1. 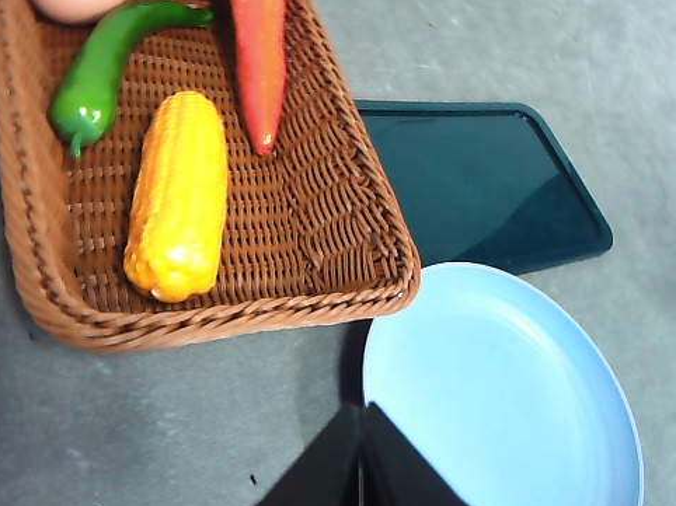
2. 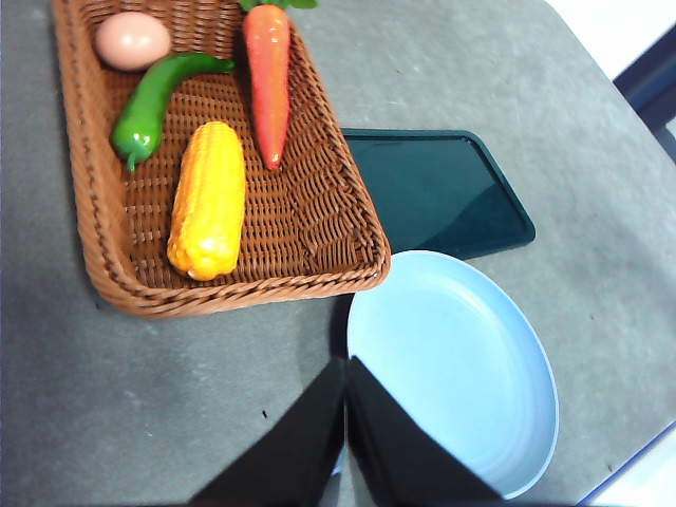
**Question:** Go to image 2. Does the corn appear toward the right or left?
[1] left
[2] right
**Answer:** [1]

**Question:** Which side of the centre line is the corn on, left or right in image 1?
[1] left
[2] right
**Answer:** [1]

